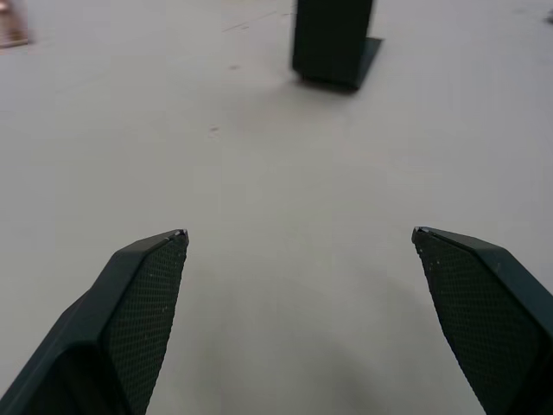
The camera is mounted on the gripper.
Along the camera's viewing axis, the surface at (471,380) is 2.9 in out.
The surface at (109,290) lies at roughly 2.5 in from the camera.
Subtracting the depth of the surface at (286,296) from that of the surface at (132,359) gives -2.7 in.
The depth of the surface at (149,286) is 2.9 in.
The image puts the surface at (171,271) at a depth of 3.5 in.
